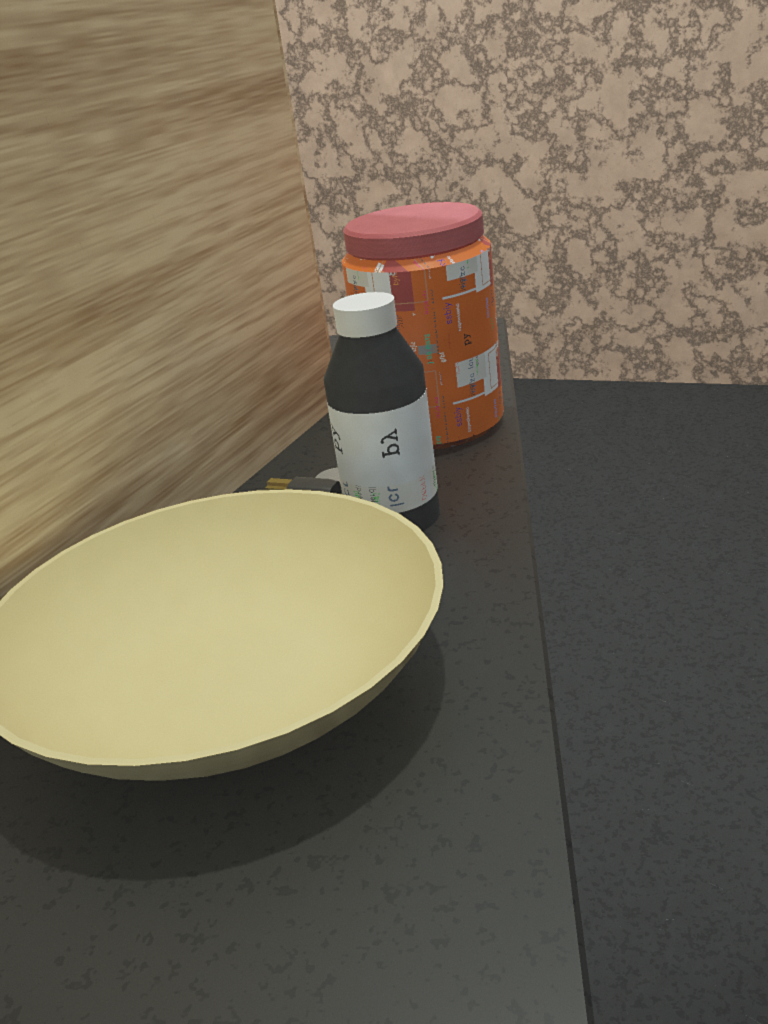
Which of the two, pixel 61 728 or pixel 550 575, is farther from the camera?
pixel 550 575

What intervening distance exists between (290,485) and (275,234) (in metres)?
0.16

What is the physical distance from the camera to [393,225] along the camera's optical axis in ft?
1.81

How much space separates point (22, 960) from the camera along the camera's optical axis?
29.9 cm

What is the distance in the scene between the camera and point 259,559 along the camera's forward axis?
467mm

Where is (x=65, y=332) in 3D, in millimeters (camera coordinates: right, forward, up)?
(-147, 443, 83)

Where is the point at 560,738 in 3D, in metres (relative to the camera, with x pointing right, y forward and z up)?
(0.284, 1.547, -0.364)

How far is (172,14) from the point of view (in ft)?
1.59

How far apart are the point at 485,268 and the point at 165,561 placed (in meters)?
0.25

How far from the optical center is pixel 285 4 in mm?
2695

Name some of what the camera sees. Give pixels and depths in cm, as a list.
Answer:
- bottle [380,411]: 46.8 cm
- jar [437,305]: 54.5 cm

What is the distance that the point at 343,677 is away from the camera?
1.299ft

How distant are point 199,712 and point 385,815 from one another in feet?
0.32

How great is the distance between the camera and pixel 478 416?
0.58 m

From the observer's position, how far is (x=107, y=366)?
47.0cm

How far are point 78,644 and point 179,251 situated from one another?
21.6cm

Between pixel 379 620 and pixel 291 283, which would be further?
pixel 291 283
